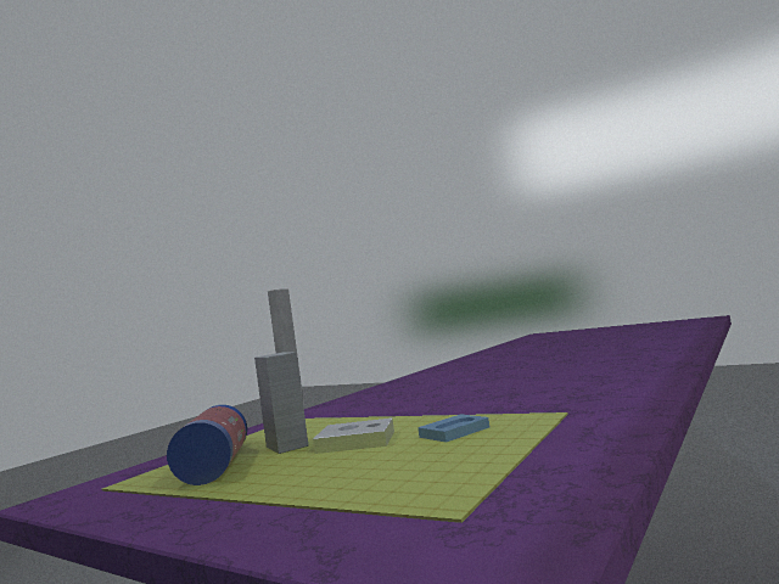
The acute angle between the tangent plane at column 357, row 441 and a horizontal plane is 89°.
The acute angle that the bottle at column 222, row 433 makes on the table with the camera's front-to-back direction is 7°.
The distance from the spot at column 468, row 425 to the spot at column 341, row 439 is 13.7 cm.
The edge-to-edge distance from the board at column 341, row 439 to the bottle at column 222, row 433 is 7.9 cm.
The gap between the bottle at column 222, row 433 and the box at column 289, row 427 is 1.9 cm.
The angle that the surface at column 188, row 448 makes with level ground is 90°.
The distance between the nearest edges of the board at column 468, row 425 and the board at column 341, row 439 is 3.3 cm.
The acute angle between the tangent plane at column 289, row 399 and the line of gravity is 0°.
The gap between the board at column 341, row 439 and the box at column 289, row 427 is 1.8 cm.
